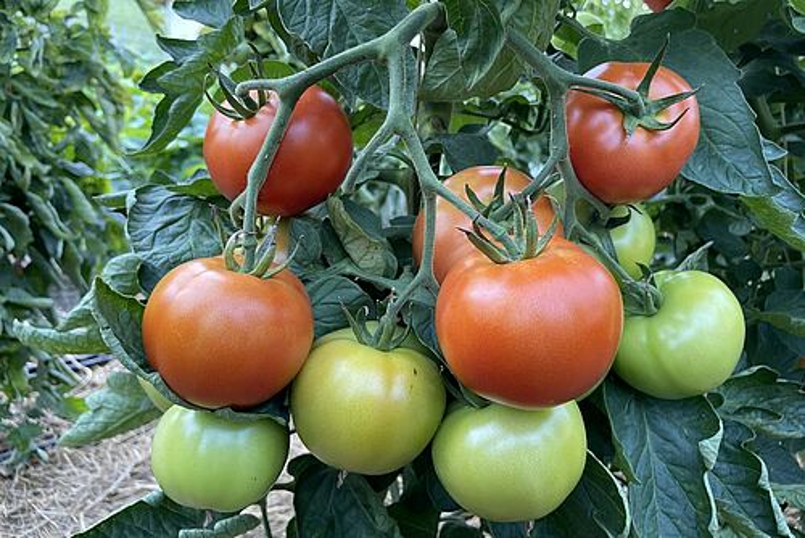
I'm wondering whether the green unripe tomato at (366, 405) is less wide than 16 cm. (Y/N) Y
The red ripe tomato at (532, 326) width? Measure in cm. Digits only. 7.3
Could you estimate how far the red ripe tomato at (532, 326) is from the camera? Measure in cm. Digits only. 54.7
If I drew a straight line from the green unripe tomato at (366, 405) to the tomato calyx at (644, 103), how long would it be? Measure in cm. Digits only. 18.1
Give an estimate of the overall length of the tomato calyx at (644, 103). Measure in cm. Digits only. 5.3
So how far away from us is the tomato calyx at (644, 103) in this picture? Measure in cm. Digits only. 62.0
